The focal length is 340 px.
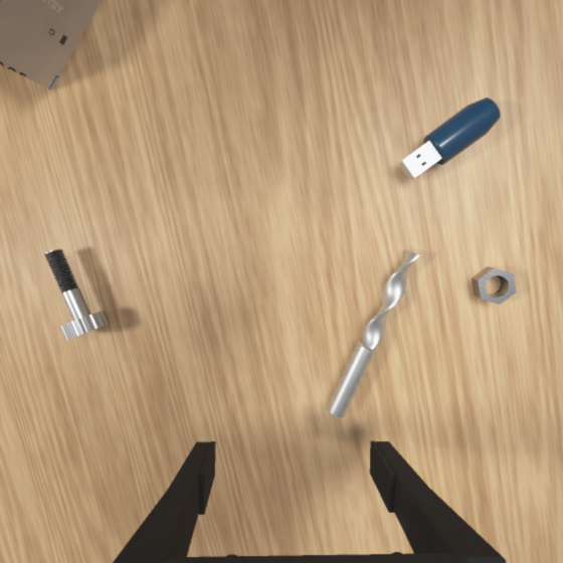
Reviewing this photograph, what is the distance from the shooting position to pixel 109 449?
18.0 cm

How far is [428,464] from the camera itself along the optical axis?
0.153 metres

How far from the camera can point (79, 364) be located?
17.6 cm

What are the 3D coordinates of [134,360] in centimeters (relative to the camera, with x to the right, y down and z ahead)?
(-7.4, 4.0, 17.0)

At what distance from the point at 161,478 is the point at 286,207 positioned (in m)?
0.153

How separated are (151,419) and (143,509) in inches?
2.07

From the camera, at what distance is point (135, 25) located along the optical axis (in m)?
0.148

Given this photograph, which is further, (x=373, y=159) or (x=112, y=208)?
(x=112, y=208)

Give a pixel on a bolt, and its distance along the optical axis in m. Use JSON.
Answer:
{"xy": [73, 299], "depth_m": 0.157}

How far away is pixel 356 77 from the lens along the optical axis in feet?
0.447

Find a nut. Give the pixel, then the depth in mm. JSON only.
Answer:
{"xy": [503, 290], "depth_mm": 135}

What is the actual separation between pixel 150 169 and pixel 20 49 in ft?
0.209

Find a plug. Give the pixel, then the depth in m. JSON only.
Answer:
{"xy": [452, 137], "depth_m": 0.122}

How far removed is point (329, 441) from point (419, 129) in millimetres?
142

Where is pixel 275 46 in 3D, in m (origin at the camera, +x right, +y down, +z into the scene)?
(-0.002, -0.097, 0.140)

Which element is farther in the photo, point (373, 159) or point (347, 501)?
point (347, 501)

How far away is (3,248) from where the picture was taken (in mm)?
174

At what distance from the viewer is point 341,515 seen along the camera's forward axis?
0.163 m

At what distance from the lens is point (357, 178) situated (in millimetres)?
141
